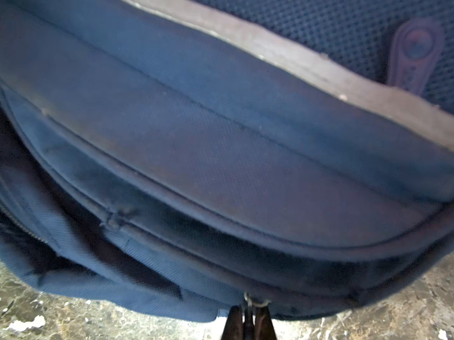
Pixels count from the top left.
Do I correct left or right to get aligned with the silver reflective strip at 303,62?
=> right
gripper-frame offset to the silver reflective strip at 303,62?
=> 1.8 centimetres right, then 9.3 centimetres up, then 1.6 centimetres forward.
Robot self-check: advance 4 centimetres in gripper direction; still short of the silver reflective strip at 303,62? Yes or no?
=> No.
